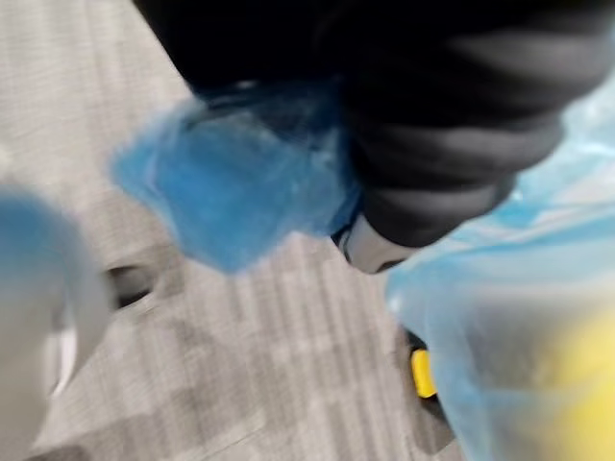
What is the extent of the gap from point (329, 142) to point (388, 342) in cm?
83.6

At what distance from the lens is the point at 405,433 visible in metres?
0.831

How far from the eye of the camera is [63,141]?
0.498 metres

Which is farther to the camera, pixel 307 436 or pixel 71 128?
pixel 307 436

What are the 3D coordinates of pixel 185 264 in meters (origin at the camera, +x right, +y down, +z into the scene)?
(-0.264, 0.052, 0.588)

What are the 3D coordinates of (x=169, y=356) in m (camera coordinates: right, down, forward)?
(-0.287, 0.232, 0.568)

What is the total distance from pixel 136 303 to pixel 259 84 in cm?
59.1

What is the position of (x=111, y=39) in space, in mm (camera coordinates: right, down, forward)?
(-380, -370, 536)

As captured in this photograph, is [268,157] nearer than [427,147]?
No

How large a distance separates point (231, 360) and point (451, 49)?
2.228 ft

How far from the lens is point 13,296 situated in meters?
0.112

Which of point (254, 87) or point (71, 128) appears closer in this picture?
point (254, 87)

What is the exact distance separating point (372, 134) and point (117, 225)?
1.977 feet

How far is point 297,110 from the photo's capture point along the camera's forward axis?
7.9 cm

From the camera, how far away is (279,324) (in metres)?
0.676

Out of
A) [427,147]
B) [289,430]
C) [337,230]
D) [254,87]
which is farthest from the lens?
[289,430]

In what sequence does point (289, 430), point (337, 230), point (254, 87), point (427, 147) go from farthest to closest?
point (289, 430)
point (337, 230)
point (254, 87)
point (427, 147)

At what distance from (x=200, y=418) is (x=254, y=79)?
2.265 ft

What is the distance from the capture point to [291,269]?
0.696 meters

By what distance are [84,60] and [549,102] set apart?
717 mm

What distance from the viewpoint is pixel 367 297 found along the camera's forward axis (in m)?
0.798

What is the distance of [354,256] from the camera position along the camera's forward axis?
10.0cm

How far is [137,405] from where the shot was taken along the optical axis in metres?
0.541
